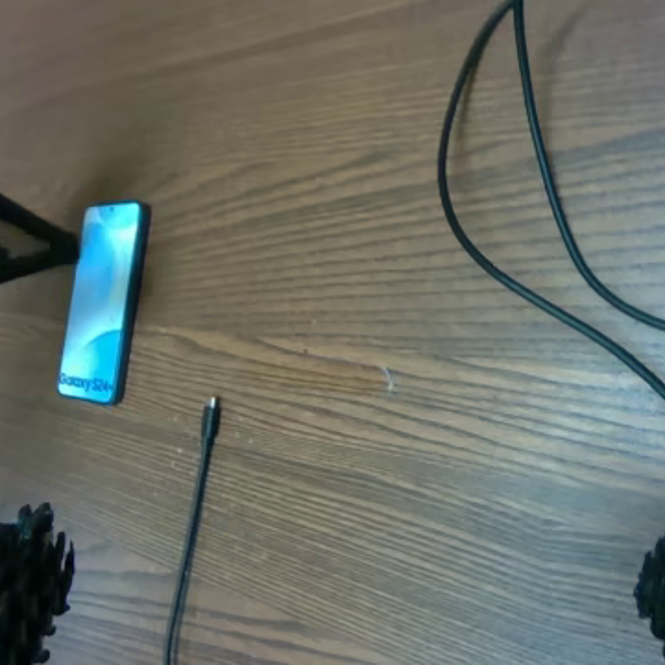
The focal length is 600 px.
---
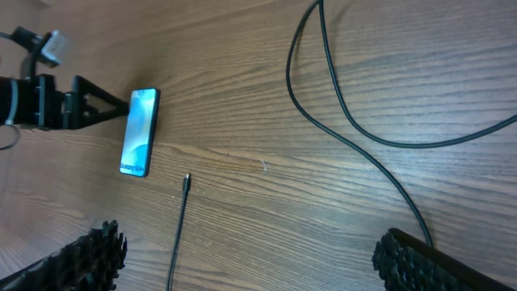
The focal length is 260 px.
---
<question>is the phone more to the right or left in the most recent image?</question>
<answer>Left.</answer>
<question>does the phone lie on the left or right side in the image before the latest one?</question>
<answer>Left.</answer>
